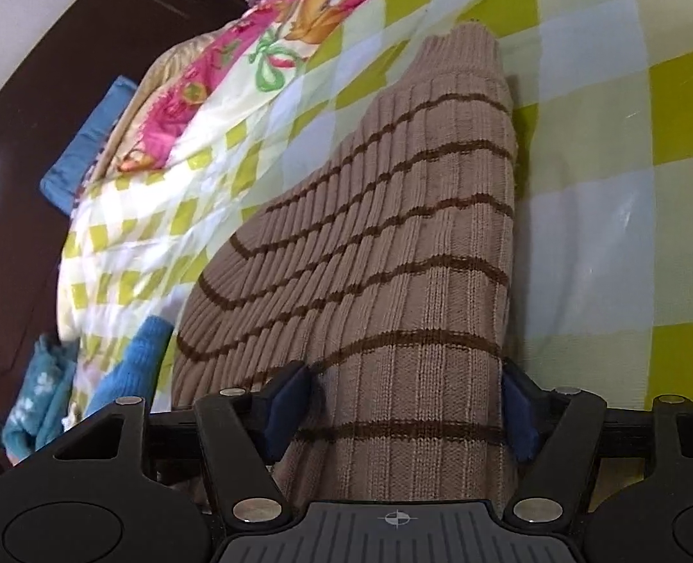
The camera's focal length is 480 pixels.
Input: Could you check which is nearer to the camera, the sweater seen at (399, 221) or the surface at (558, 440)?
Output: the surface at (558, 440)
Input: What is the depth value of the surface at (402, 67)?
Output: 290 mm
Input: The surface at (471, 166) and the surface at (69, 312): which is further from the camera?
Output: the surface at (69, 312)
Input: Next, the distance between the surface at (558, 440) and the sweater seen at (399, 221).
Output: 100 mm
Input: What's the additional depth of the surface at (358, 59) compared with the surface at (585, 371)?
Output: 270 mm
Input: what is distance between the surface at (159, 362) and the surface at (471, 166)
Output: 377 mm
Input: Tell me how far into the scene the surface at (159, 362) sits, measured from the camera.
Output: 437 mm
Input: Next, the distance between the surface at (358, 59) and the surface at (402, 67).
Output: 118 mm
